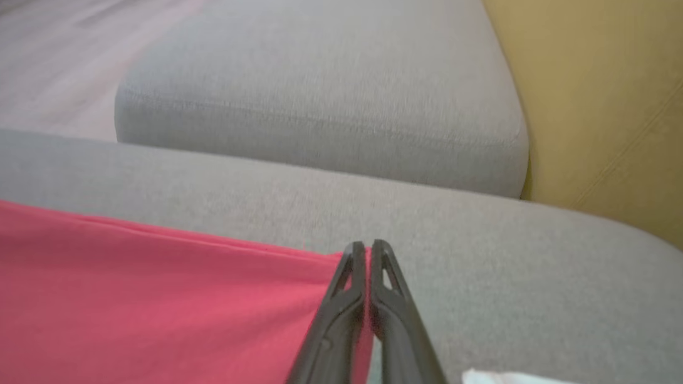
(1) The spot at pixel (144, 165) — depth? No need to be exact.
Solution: 25 centimeters
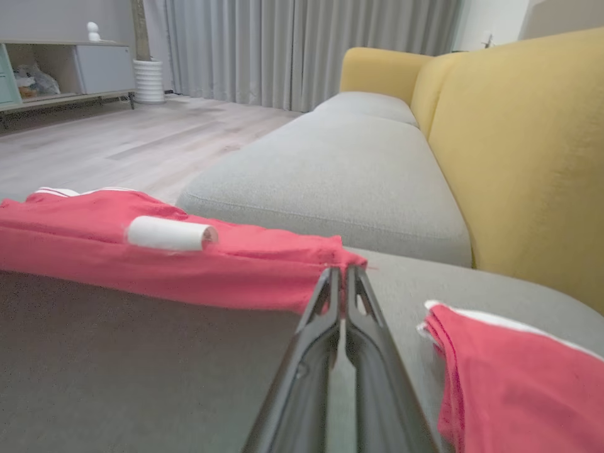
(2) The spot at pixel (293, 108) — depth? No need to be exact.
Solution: 353 centimeters
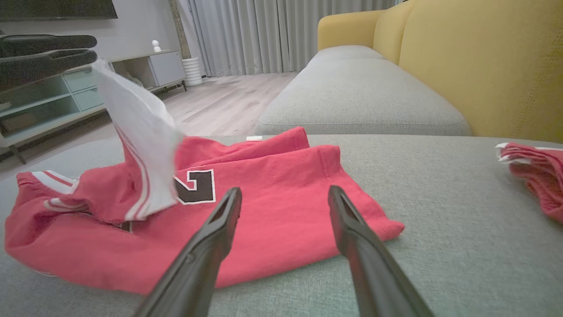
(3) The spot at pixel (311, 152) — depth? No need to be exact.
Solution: 25 centimeters
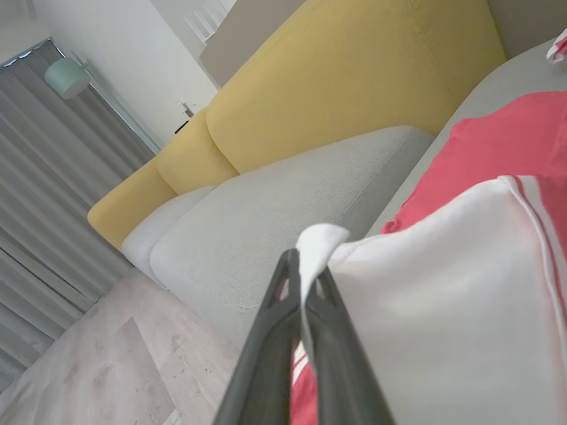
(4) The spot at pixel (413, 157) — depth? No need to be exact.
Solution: 61 centimeters
